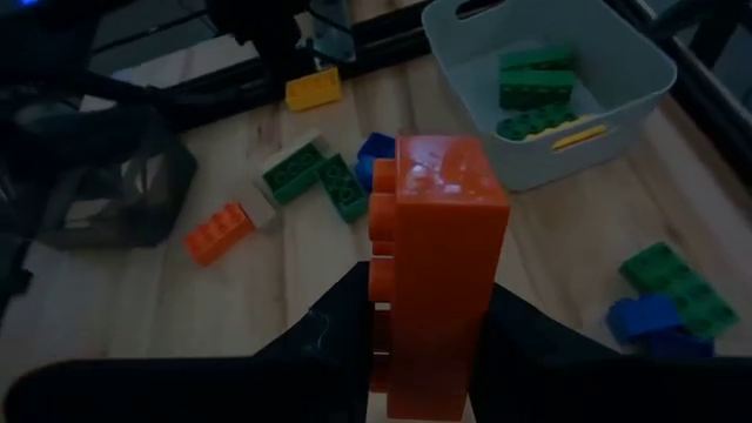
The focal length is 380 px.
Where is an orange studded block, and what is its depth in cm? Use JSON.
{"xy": [437, 264], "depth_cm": 7.1}
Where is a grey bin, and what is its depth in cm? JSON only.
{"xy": [552, 87], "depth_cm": 34.6}
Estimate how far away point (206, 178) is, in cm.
44.7
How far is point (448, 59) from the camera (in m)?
0.42
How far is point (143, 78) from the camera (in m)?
0.58
